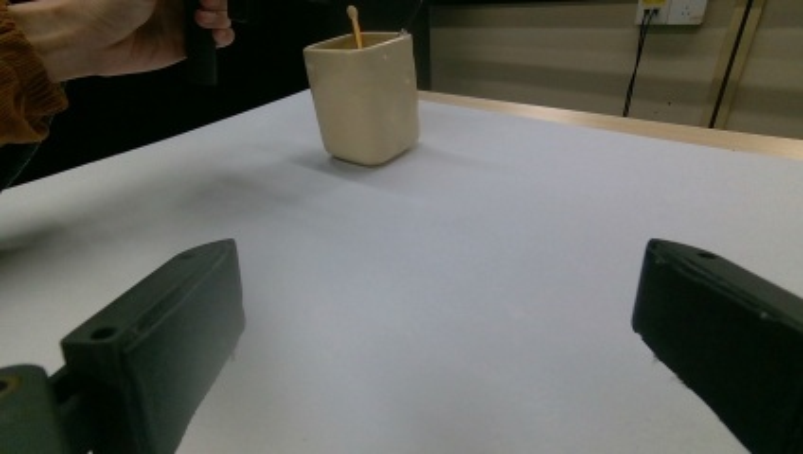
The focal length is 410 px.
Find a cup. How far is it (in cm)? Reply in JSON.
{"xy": [364, 89], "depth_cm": 35.6}
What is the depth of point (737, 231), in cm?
25.8
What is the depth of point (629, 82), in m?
1.318
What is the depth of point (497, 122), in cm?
46.8
